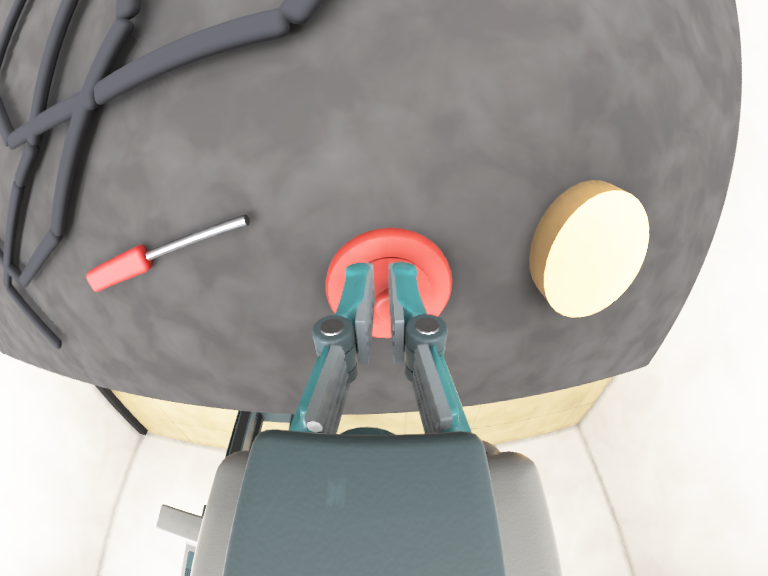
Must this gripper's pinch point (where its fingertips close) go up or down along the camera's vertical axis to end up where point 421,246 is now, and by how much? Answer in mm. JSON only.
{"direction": "up", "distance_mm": 30}

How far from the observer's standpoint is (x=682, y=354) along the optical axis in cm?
100.0

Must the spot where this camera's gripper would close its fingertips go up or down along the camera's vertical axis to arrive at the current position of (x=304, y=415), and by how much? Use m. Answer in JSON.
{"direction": "down", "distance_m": 0.030}

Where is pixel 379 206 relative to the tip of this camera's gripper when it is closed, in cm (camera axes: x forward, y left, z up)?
(2.5, 0.1, 5.2)

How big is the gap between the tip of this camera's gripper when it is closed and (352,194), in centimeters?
6.3

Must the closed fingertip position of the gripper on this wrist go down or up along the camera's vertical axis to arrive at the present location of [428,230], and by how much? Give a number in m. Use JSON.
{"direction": "up", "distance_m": 0.040}

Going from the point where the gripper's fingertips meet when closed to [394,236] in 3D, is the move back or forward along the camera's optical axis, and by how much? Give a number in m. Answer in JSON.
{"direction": "forward", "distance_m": 0.027}

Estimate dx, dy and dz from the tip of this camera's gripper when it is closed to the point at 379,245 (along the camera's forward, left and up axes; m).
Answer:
(0.030, 0.001, 0.030)

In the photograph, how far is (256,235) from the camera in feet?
0.546

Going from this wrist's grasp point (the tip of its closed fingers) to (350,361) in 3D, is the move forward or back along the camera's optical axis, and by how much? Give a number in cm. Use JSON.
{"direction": "back", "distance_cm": 3.1}

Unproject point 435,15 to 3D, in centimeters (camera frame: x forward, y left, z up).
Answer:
(10.1, -2.6, 13.7)

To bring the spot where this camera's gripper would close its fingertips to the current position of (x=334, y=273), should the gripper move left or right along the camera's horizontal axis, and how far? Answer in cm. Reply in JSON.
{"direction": "left", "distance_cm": 2.9}

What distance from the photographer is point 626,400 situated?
1.437 meters

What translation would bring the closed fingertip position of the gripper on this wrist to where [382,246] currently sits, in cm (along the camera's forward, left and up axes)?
(3.0, 0.0, 2.9)

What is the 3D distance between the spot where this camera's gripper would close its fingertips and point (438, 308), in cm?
6.9

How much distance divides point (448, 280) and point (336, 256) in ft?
0.233

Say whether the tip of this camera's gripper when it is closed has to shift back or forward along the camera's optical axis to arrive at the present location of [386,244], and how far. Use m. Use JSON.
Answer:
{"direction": "forward", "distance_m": 0.030}

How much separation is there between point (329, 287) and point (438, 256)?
70mm

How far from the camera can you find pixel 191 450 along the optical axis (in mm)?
1850

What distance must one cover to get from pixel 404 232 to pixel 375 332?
7.6cm
